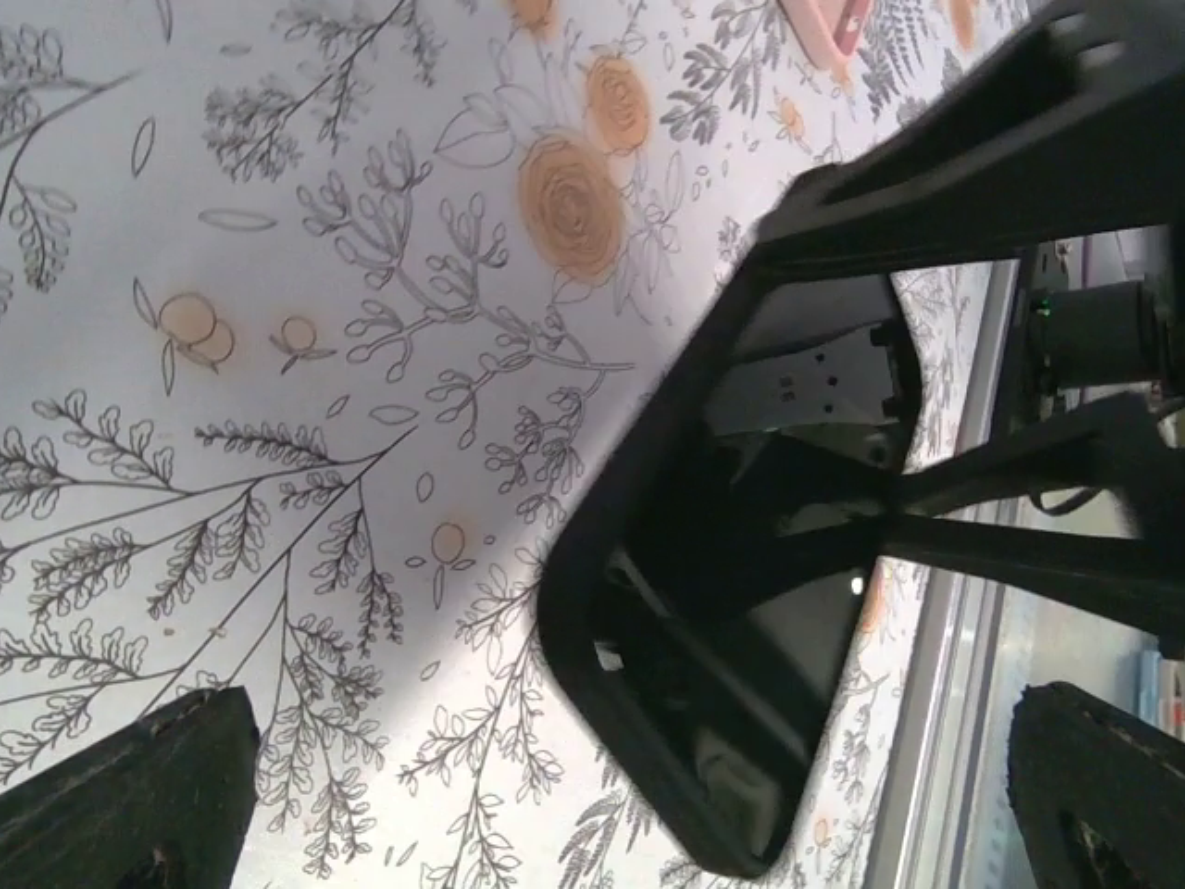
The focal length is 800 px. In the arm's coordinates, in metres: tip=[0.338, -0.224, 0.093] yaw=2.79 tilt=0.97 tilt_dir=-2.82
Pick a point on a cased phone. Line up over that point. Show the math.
Cased phone: at (715, 630)
Spot straight below the gripper: (297, 658)
Gap right in the image ≈ 0.041 m
Gap up in the image ≈ 0.008 m
Image right, in the arm's axes = (cos(yaw), sin(yaw)) = (cos(2.79), sin(2.79)) = (-0.939, 0.344)
Image up, in the arm's axes = (-sin(yaw), cos(yaw)) = (-0.344, -0.939)
Move = gap right * image right + gap up * image up = 0.041 * (-0.939, 0.344) + 0.008 * (-0.344, -0.939) = (-0.041, 0.007) m
New position = tip + move = (0.338, -0.224) + (-0.041, 0.007) = (0.297, -0.217) m
Distance to move = sqrt((-0.041)^2 + 0.007^2) = 0.042 m
Lined up already (within 0.02 m)? 0.042 >= 0.02, so no
